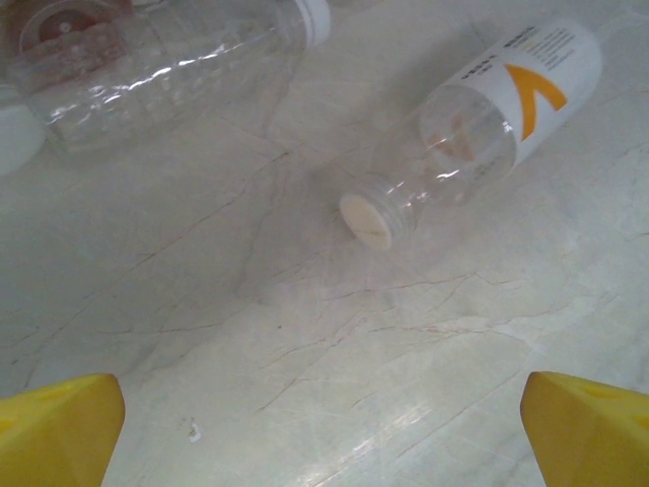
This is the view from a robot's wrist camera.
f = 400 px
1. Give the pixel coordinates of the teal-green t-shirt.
I can't see the teal-green t-shirt here.
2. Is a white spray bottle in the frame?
no
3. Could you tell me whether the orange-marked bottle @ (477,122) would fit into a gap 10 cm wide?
yes
